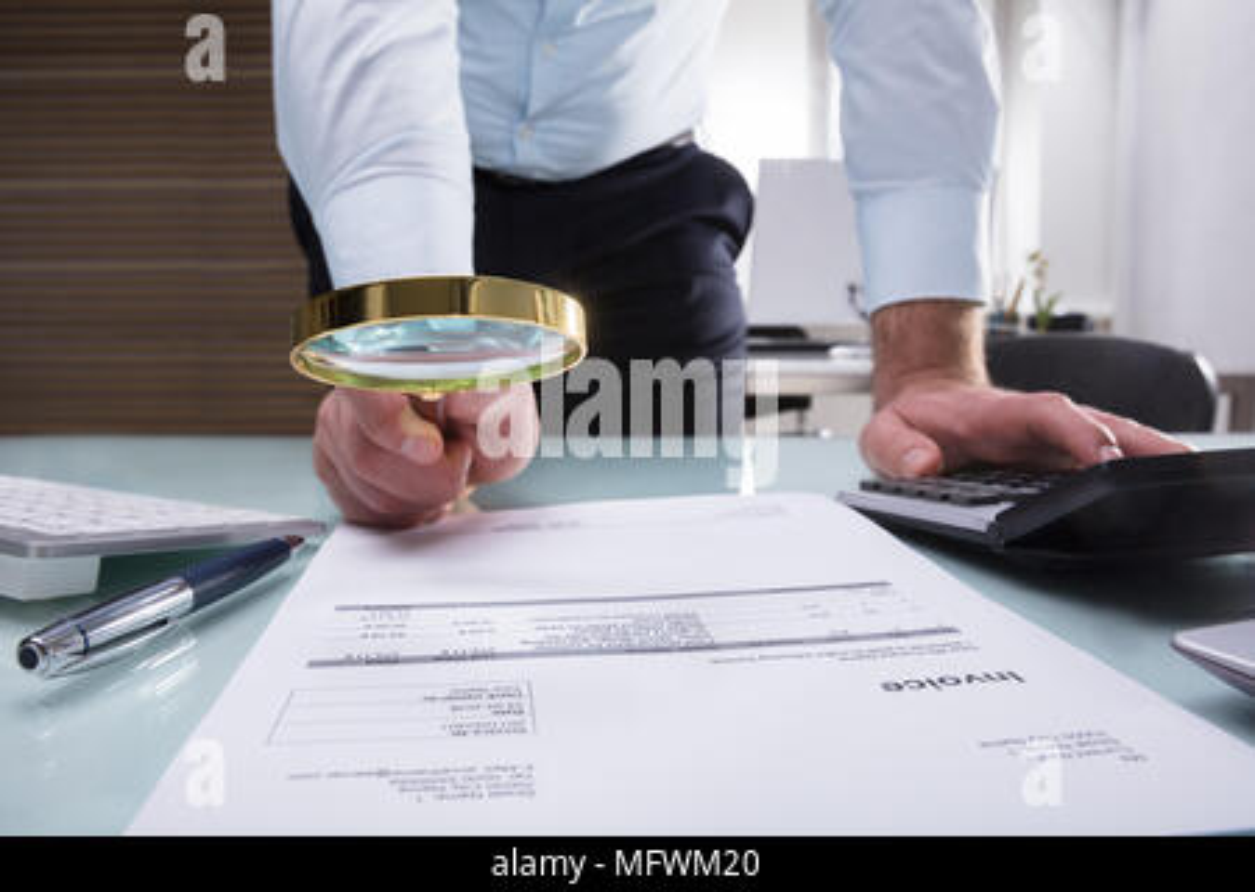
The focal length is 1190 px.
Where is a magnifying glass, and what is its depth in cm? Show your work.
Position in the image: (439, 335)
Opposite edges: (294, 341), (584, 330)
Size in pixels = sqrt((584 - 294)^2 + (341 - 330)^2) = 290 px
Physical size: about 10.8 cm
Distance = focal length * physical size / size in pixels = 1190 * 10.8 / 290 = 44.3 cm
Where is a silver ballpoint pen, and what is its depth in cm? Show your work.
Position in the image: (146, 611)
Opposite edges: (23, 667), (302, 539)
Size in pixels = sqrt((302 - 23)^2 + (667 - 539)^2) = 307 px
Physical size: about 10.3 cm
Distance = focal length * physical size / size in pixels = 1190 * 10.3 / 307 = 39.9 cm
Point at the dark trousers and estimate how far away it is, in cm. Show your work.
Position in the image: (620, 263)
Opposite edges: (291, 190), (737, 291)
Size in pixels = sqrt((737 - 291)^2 + (291 - 190)^2) = 457 px
Physical size: about 37.7 cm
Distance = focal length * physical size / size in pixels = 1190 * 37.7 / 457 = 98.2 cm
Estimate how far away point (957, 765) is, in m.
0.321
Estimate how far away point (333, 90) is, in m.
0.600
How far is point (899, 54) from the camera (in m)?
0.833
